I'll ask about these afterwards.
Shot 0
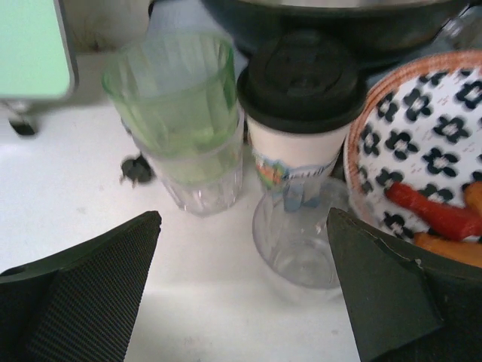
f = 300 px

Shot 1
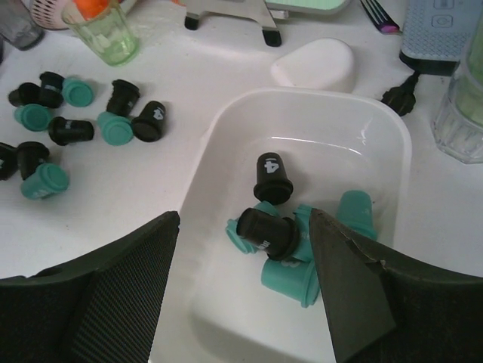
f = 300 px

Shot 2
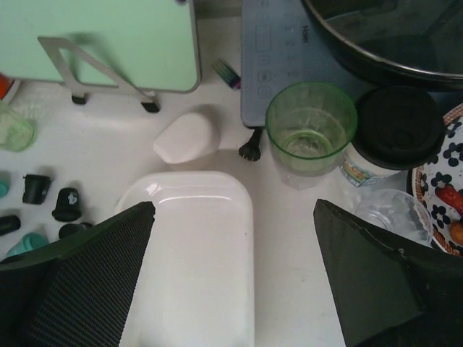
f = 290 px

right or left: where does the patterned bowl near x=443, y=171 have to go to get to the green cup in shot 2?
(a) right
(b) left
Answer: b
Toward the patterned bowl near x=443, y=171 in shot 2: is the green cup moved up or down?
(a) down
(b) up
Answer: a
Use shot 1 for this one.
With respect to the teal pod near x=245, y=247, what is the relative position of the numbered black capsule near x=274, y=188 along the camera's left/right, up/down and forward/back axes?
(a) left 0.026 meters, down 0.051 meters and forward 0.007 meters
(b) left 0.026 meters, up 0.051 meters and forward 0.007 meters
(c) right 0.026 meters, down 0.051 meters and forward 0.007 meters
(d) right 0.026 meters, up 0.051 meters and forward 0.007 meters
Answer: d
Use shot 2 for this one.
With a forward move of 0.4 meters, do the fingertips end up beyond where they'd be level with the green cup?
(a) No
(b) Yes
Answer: b
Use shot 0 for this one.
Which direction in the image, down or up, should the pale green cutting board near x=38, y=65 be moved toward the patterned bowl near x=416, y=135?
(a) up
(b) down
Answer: b
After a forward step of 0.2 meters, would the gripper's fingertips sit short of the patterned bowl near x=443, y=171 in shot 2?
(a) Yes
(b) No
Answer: b
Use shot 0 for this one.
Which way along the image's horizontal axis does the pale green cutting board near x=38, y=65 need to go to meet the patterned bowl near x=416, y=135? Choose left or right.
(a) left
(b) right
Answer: b
